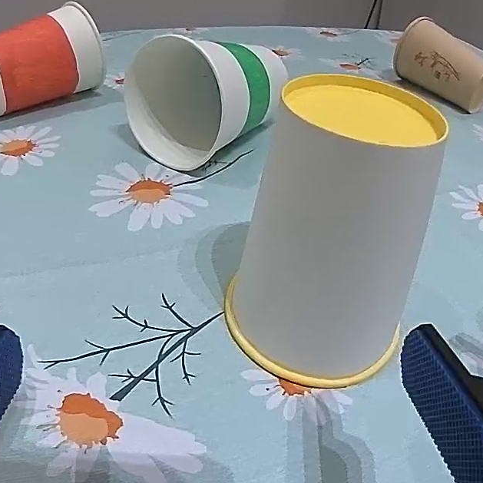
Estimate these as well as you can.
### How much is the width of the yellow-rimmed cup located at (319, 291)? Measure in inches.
A grasp on the yellow-rimmed cup located at (319, 291) requires a jaw opening of about 2.2in.

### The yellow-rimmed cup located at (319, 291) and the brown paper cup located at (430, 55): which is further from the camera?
Looking at the yellow-rimmed cup located at (319, 291) and the brown paper cup located at (430, 55), the one further back is the brown paper cup.

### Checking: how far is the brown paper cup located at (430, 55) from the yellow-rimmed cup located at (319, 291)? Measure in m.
The vector from the brown paper cup located at (430, 55) to the yellow-rimmed cup located at (319, 291) has a length of 0.337m.

